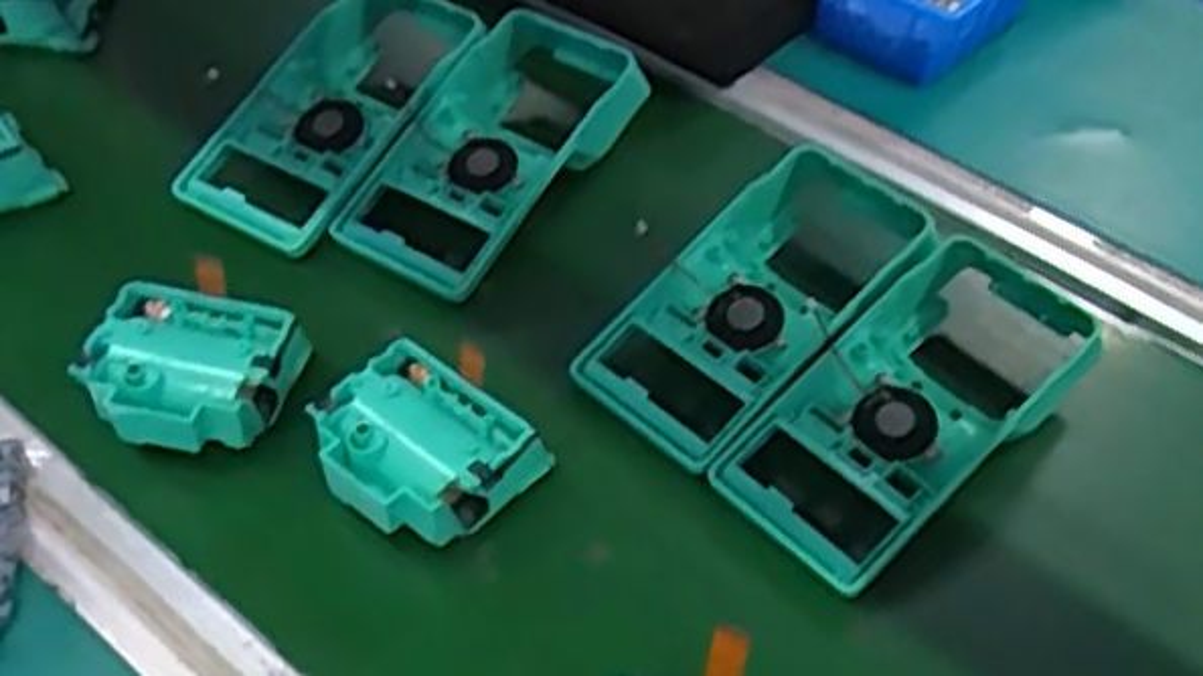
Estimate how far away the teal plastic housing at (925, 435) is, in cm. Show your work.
Opposite edges: (773, 541), (1035, 278)
True span ~ 16.3 cm
Span in the image = sqrt((1035 - 773)**2 + (541 - 278)**2) = 371 px
Focal length ~ 1220 px
Distance = focal length * true span / span in the image = 1220 * 16.3 / 371 = 53.6 cm
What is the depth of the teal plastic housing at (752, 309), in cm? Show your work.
Opposite edges: (628, 424), (879, 180)
True span ~ 16.6 cm
Span in the image = sqrt((879 - 628)**2 + (424 - 180)**2) = 350 px
Distance = focal length * true span / span in the image = 1220 * 16.6 / 350 = 57.9 cm
